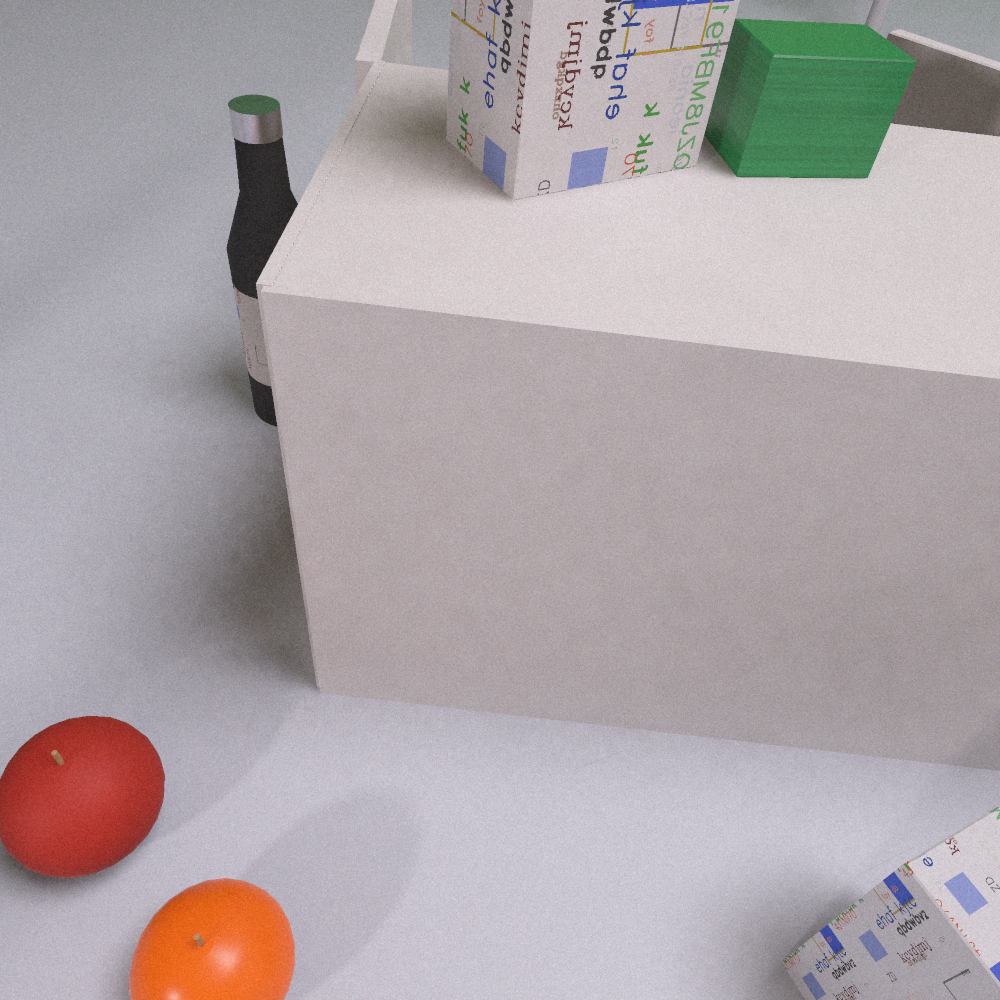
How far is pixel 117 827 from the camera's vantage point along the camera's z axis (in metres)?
0.369

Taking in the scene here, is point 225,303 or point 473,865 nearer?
point 473,865

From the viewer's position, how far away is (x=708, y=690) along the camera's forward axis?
44.2 cm

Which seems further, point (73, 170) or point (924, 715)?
point (73, 170)

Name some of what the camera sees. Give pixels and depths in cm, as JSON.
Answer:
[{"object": "box", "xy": [805, 98], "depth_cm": 35.3}]

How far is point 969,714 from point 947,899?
6.91 inches

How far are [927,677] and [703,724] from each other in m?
0.121

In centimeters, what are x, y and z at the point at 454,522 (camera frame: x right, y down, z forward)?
(-2.0, 1.0, 35.9)

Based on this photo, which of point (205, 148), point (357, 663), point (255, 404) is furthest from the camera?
point (205, 148)

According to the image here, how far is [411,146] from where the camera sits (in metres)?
0.369

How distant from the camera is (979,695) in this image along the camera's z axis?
424mm

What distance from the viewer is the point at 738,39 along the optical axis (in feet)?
1.198

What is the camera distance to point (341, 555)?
0.382 metres

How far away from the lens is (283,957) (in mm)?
342

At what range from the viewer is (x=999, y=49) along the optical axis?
58.33 inches

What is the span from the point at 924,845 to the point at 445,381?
1.225 ft

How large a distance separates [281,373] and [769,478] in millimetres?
195

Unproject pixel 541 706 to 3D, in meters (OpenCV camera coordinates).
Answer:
(0.024, 0.119, 0.468)
